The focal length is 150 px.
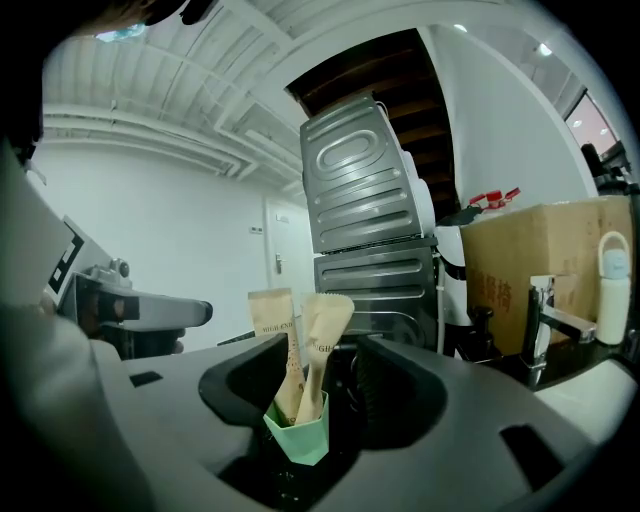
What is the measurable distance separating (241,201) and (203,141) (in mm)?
924

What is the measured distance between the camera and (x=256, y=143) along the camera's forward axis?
4.591ft

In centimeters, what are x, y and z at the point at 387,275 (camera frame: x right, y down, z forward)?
(24.8, 6.1, 53.5)

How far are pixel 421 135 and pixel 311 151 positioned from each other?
1.28 m

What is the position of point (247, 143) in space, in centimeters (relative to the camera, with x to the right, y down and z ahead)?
(-80.7, -127.0, 131.9)

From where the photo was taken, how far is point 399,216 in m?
0.51

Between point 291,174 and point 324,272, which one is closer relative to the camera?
point 324,272

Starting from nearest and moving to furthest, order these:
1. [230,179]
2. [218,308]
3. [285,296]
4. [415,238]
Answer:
[285,296]
[415,238]
[218,308]
[230,179]

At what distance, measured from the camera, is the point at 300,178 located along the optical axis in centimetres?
231.0

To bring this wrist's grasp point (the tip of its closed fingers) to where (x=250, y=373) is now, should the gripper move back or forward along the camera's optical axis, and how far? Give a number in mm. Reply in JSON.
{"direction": "back", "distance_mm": 48}

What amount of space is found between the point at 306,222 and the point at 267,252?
3.981ft

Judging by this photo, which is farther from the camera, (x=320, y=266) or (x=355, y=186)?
(x=320, y=266)

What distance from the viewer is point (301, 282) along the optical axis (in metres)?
2.71

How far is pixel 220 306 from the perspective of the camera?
1526mm

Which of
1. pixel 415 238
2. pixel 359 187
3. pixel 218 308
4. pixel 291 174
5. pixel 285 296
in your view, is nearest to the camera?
pixel 285 296

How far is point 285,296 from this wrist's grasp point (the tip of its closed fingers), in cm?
6.4

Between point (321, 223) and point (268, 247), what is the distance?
170.9 cm

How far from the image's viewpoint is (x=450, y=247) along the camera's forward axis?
2.915 ft

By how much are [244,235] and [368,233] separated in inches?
71.86

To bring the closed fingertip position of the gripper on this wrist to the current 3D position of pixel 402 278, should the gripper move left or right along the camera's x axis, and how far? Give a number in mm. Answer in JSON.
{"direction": "right", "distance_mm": 302}

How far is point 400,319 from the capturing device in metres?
0.51

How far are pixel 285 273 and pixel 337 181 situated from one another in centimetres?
199.3

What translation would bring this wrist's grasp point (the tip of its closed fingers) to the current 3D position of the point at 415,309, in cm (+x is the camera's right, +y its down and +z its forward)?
(34.8, 12.9, 37.3)

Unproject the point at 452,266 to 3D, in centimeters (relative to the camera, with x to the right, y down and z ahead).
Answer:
(93.3, 5.2, 87.3)

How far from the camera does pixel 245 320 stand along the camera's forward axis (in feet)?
5.76

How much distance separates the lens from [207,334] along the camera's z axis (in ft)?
4.40

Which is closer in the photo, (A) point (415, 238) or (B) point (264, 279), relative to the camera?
(A) point (415, 238)
